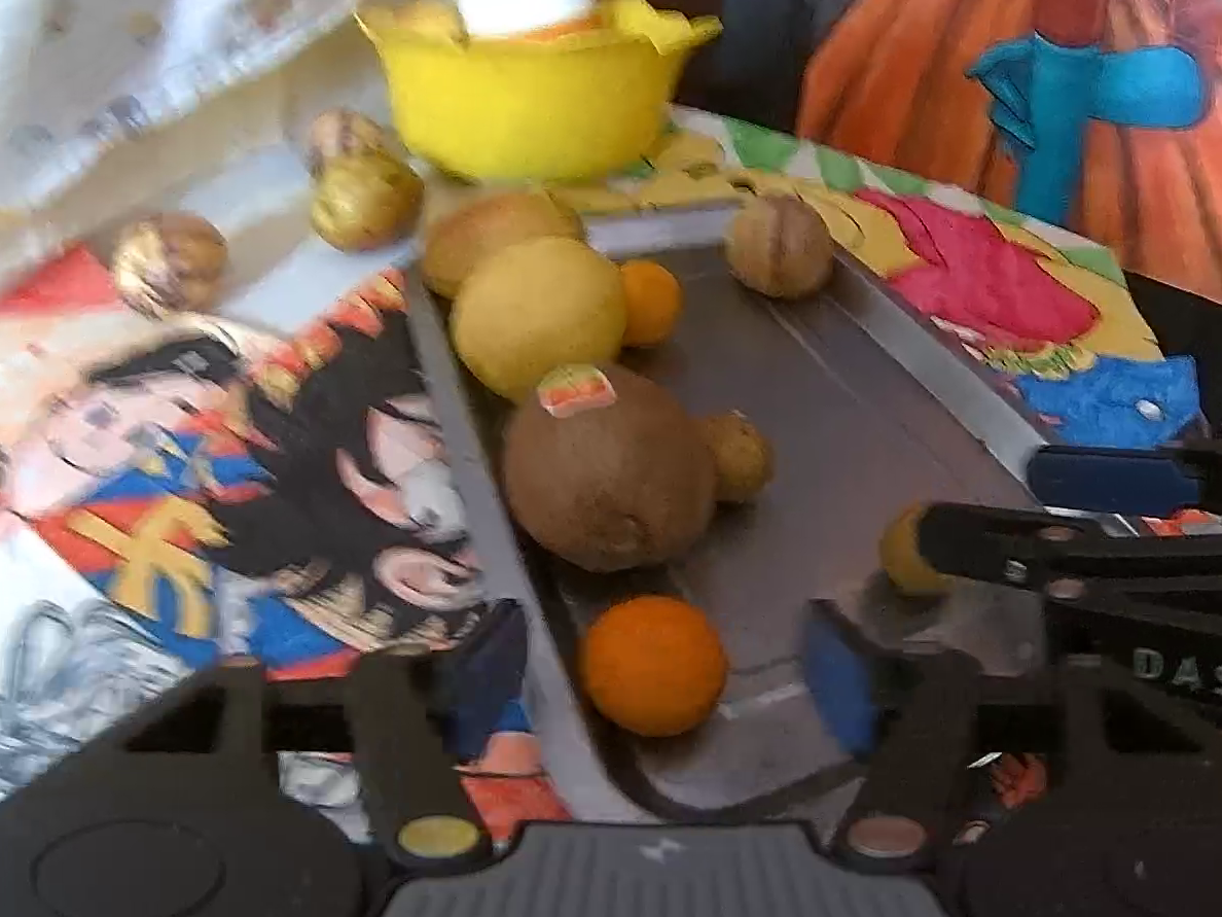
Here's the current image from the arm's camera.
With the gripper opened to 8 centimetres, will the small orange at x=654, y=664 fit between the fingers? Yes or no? Yes.
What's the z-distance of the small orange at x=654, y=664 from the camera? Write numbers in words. Seventeen centimetres.
